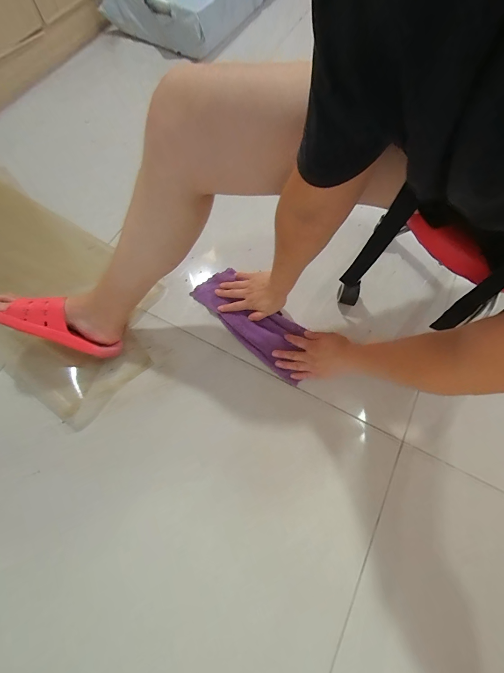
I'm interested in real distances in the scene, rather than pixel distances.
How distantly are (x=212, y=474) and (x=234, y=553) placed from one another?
0.13m

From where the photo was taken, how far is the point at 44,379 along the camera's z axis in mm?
647

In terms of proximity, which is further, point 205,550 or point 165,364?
point 165,364

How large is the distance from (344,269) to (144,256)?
1.528 ft

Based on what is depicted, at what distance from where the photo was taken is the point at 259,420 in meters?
0.63

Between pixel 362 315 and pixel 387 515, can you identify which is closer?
pixel 387 515

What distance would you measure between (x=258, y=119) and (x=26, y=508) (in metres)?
0.74

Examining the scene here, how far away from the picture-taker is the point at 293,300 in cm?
74.8

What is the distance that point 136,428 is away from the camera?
24.25 inches

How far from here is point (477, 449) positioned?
26.99 inches

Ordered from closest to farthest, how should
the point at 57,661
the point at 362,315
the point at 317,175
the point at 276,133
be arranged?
the point at 317,175, the point at 276,133, the point at 57,661, the point at 362,315

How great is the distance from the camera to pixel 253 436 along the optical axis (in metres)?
0.62

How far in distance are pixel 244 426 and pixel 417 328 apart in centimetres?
44.2

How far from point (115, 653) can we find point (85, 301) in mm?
589

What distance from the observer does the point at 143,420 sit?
62.1cm

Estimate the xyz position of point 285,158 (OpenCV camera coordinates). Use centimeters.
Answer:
(4.6, -24.2, 41.6)

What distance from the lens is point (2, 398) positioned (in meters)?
0.64

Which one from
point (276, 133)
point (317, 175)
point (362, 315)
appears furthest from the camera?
point (362, 315)

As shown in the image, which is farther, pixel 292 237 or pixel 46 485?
pixel 46 485

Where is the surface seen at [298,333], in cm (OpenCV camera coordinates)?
(10.2, -0.6, 66.9)

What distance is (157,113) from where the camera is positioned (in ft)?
1.15

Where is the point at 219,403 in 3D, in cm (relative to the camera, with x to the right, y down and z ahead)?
(-6.7, 14.1, 64.3)

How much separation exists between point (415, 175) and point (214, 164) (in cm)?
25.0
